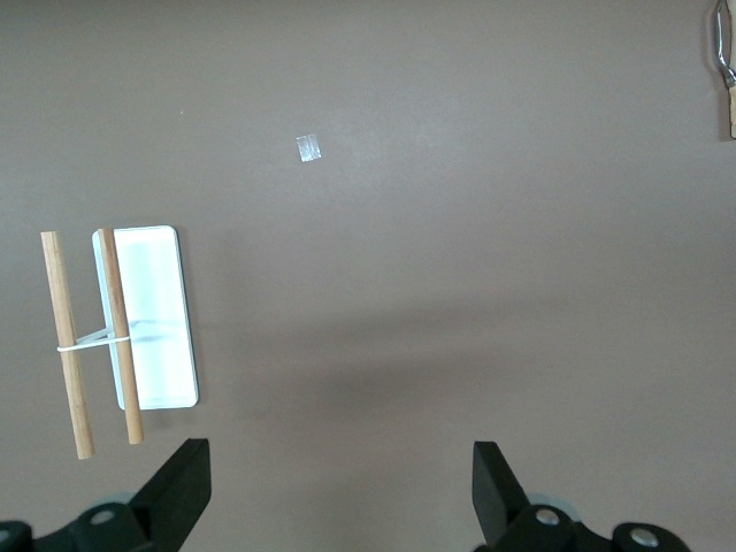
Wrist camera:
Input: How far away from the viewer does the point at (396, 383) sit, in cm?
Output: 58.6 centimeters
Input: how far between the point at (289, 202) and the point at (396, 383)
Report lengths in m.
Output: 0.270 meters
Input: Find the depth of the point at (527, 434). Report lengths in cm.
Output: 59.2 centimeters
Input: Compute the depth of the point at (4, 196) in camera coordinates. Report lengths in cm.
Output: 56.1 centimeters
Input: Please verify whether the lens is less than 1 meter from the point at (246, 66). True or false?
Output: true
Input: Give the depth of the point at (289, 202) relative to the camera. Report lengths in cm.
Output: 55.7 centimeters
